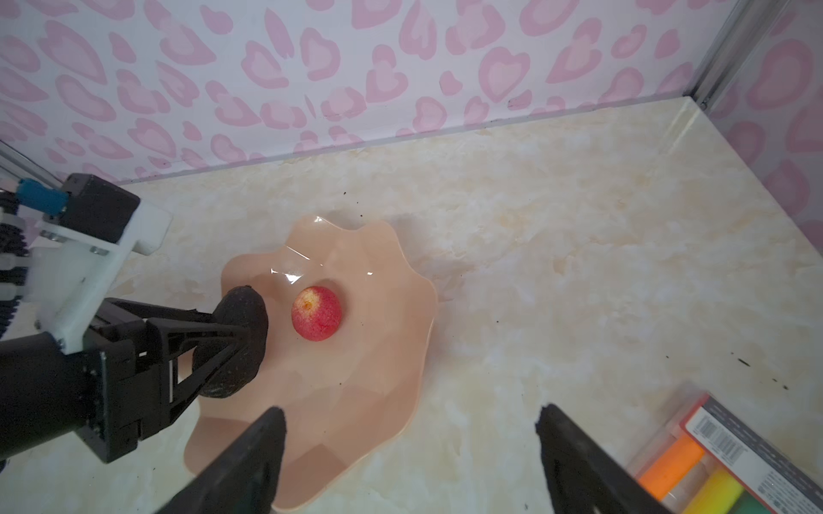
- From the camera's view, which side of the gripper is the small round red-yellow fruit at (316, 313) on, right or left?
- Left.
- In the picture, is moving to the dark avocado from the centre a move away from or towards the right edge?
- Away from.
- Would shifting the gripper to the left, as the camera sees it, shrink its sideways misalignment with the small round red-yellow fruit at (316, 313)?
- Yes.
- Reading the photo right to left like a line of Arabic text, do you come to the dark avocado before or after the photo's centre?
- After.
